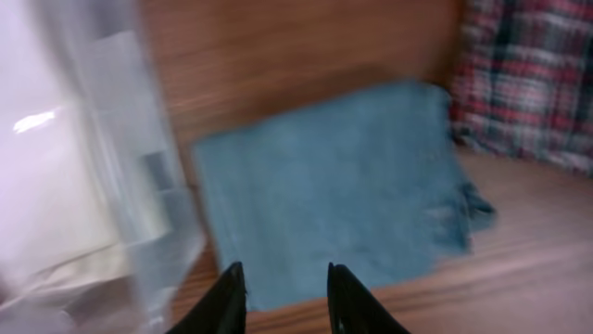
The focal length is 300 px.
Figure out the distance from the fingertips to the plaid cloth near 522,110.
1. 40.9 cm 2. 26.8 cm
2. 26.8 cm
